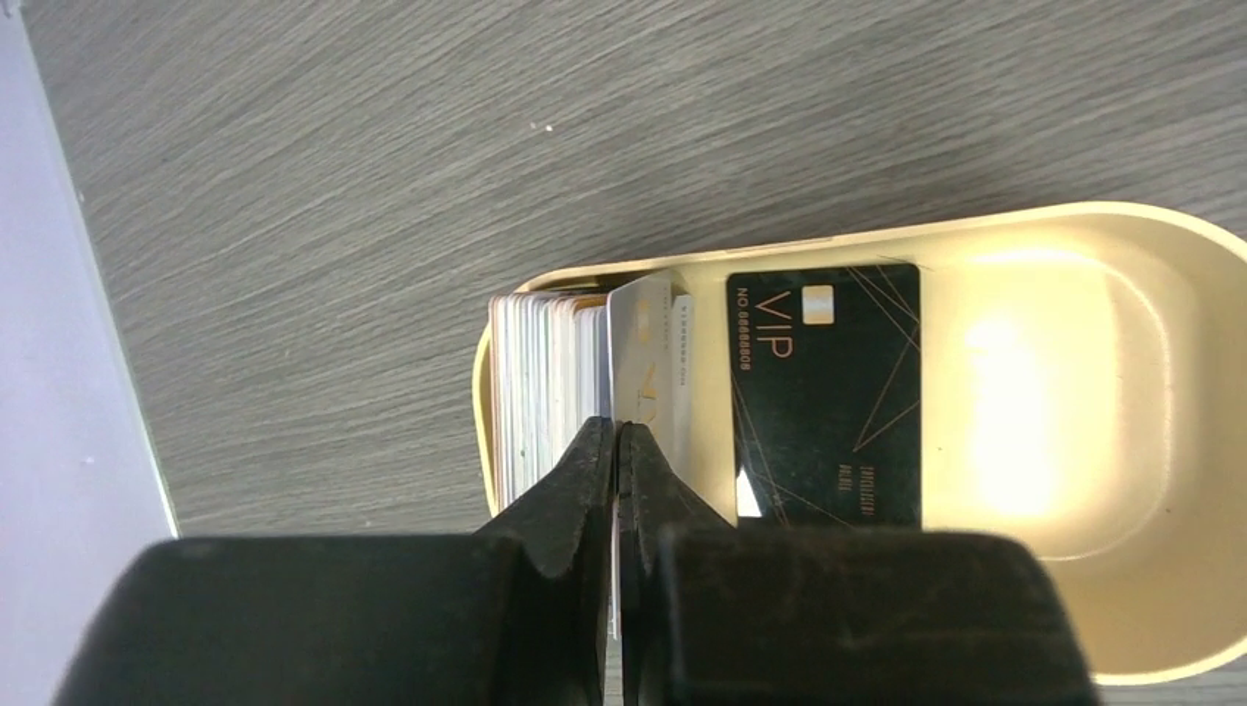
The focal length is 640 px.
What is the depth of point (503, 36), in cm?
21.8
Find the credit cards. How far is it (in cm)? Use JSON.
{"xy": [541, 389], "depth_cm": 15.4}
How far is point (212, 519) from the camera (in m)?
0.331
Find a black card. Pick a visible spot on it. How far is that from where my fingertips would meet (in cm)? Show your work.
Where the fingertips would meet: at (612, 433), depth ≈ 14.9 cm
Black card: at (828, 399), depth ≈ 18.0 cm
Ahead = object depth − fingertip depth = 18.0 − 14.9 = 3.1 cm
Right of the fingertips ≈ 6.1 cm
Down from the fingertips ≈ -0.6 cm
Total distance = √(ahead² + right² + down²) = √(3.1² + 6.1² + (-0.6)²) = 6.9 cm
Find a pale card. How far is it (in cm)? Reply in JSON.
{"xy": [646, 346], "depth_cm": 16.2}
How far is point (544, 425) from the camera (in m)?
0.155
